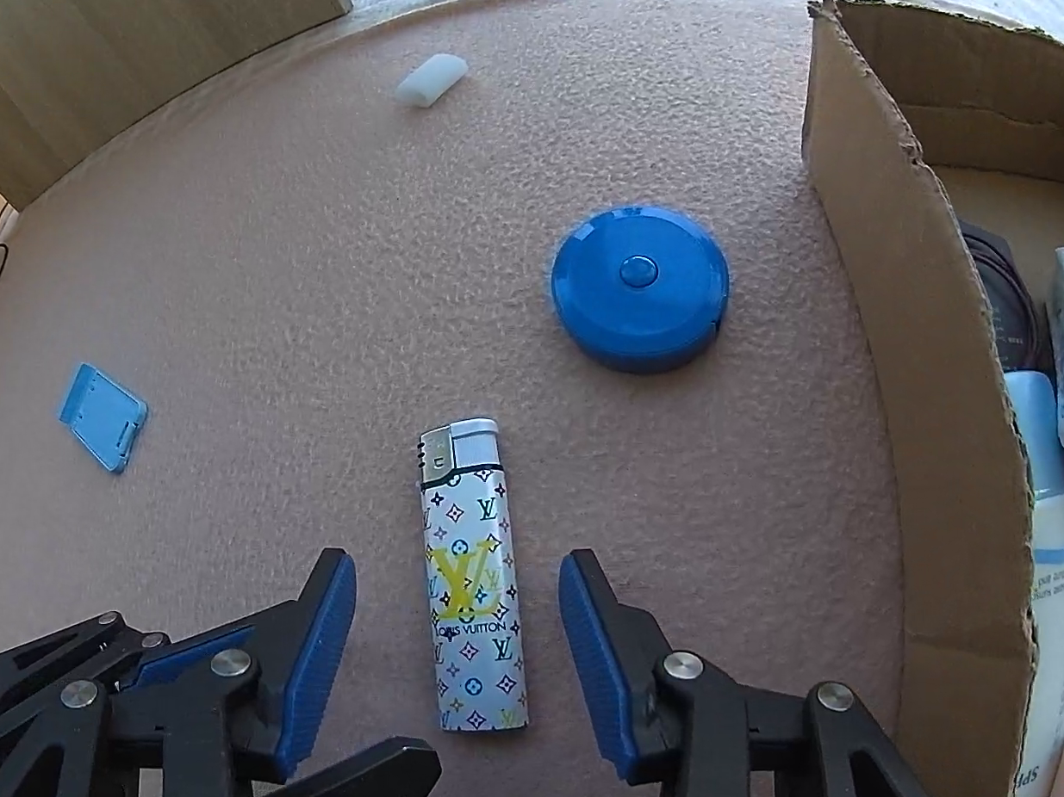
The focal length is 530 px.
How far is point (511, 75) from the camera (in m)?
0.196
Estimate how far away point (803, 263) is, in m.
0.128
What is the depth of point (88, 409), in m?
0.233
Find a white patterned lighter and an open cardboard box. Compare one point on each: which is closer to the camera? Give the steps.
White patterned lighter: at (471, 585), depth ≈ 12.8 cm
Open cardboard box: at (909, 344), depth ≈ 8.5 cm
Compare the depths: 8.5 < 12.8
Closer: open cardboard box
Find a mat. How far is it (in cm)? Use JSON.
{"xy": [279, 257], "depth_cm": 20.9}
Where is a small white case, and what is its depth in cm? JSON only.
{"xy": [432, 78], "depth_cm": 19.9}
